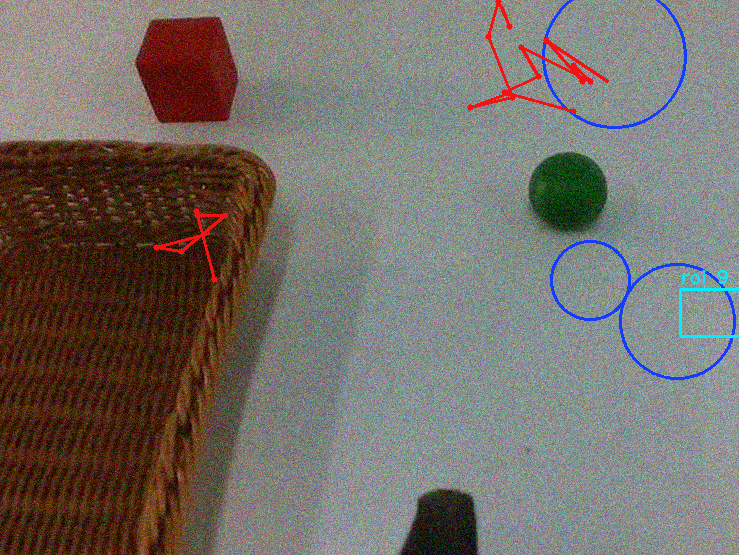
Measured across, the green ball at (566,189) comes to 0.044 m.
